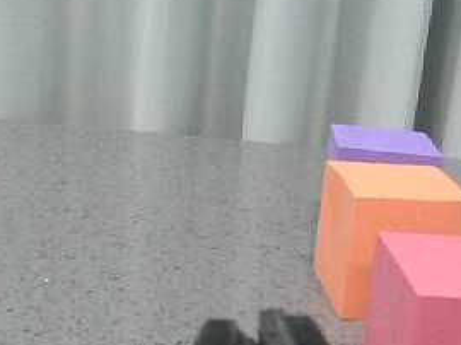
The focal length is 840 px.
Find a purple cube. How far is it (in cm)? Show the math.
Position in the image: (367, 144)
Edges: (330, 142), (437, 147)
Apparent size = sqrt((437 - 330)^2 + (147 - 142)^2) = 107 px
Physical size ≈ 6.6 cm
Distance = focal length * physical size / apparent size = 840 * 6.6 / 107 = 51.8 cm
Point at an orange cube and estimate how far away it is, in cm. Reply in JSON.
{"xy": [367, 198], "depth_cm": 37.9}
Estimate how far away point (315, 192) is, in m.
0.586
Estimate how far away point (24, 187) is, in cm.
53.7
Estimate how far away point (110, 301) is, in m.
0.389
